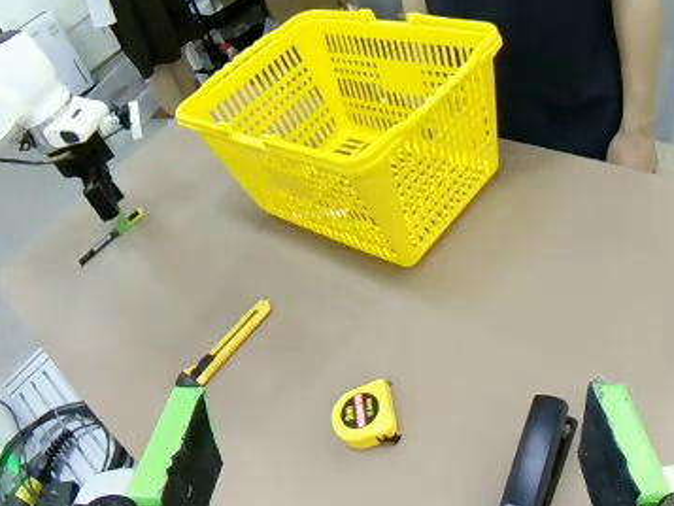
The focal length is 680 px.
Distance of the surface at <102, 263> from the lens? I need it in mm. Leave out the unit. 1011
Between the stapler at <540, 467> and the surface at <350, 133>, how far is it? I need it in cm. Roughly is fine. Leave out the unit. 61
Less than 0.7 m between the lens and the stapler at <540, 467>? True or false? True.
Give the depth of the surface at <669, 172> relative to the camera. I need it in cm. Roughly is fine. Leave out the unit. 195
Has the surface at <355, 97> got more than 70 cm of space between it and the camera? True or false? True.
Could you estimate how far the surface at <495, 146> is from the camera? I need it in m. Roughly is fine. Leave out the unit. 0.78
